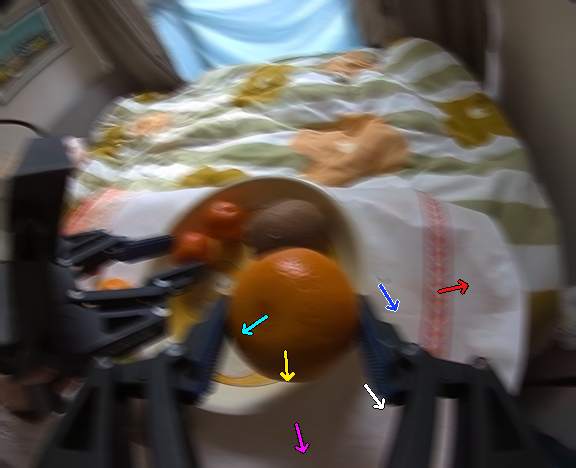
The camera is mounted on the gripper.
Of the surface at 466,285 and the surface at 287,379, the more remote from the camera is the surface at 466,285.
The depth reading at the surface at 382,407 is 13 centimetres.
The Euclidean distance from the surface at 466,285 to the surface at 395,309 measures 6 centimetres.
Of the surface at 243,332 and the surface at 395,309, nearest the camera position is the surface at 243,332.
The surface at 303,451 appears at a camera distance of 12 centimetres.
